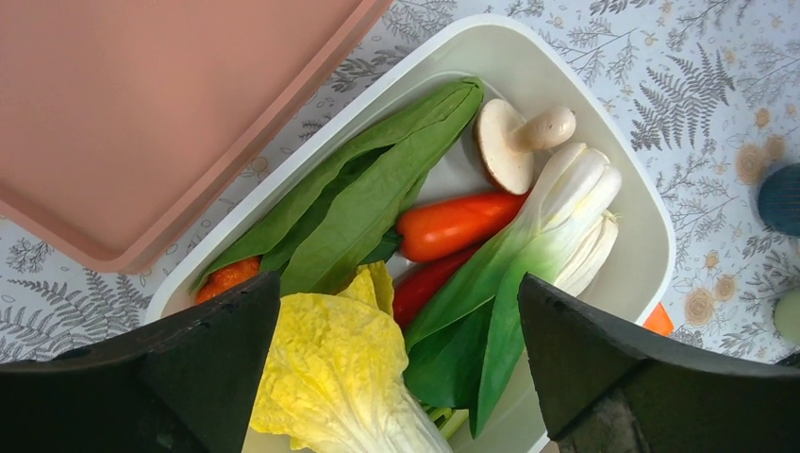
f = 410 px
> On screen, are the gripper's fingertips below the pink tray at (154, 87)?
Yes.
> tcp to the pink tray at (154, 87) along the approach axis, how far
183 millimeters along the approach axis.
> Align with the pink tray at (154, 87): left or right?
Left!
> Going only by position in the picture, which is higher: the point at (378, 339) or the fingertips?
The fingertips are higher in the picture.
